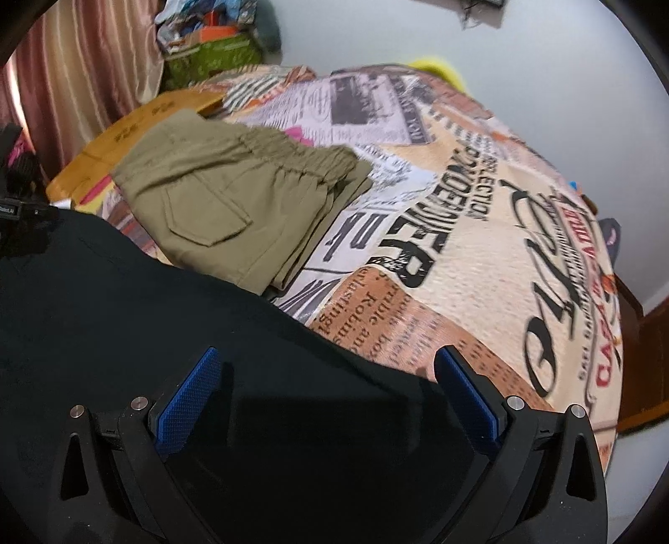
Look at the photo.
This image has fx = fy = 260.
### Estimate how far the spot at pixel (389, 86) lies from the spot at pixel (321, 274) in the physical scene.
41.6 centimeters

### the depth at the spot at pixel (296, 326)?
14.2 centimeters

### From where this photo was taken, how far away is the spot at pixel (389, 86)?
36.8 centimeters

